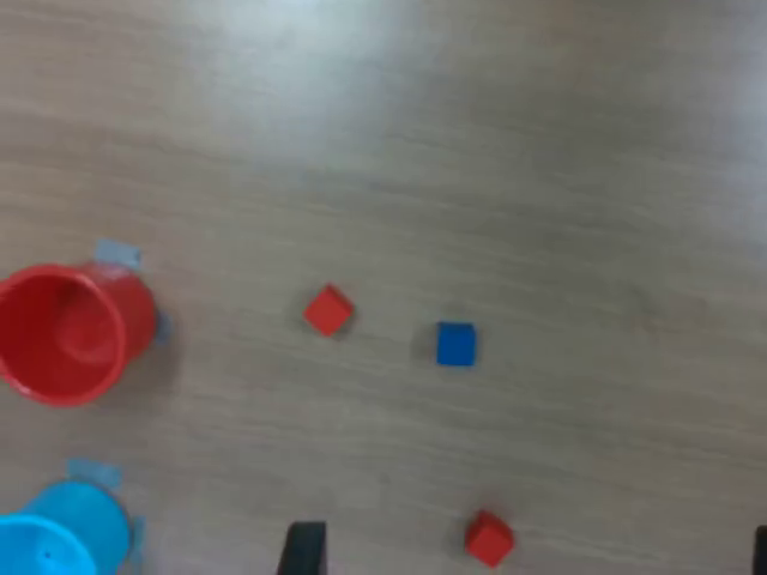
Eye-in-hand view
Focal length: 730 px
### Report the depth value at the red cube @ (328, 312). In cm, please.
51.0 cm.

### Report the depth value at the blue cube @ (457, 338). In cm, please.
50.6 cm.

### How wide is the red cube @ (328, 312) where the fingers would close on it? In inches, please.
1.2 in.

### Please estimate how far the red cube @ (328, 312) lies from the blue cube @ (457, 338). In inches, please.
3.6 in.

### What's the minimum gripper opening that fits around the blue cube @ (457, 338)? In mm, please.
26 mm.

